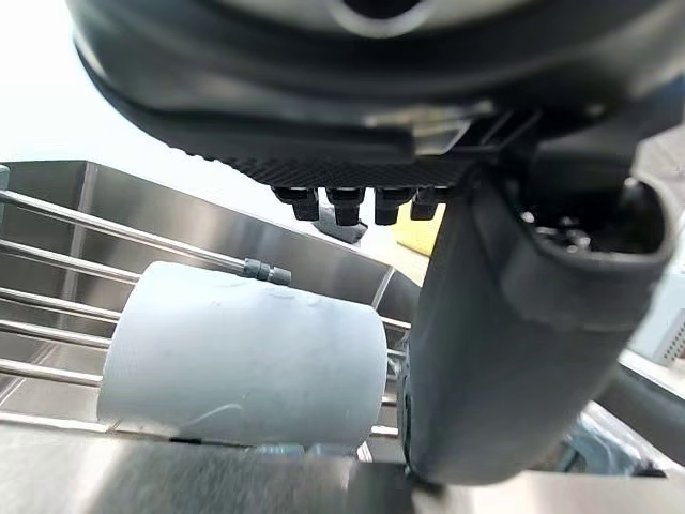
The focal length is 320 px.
(1) distance from camera to the pale grey cup at pixel (247, 359), in centimeters?
Solution: The camera is 14.3 cm from the pale grey cup at pixel (247, 359).
(2) Is it the case that the spot at pixel (454, 256) lies farther from the camera than the spot at pixel (272, 406)?
Solution: No
(3) How far does the spot at pixel (478, 460) lie from the point of view of this shot, in centimeters?
Solution: Looks like 7.1 cm.
(4) Is the spot at pixel (115, 200) farther from the camera than the spot at pixel (217, 121)?
Solution: Yes
(5) The spot at pixel (249, 212) is less than 80 cm from camera, true?
Solution: Yes
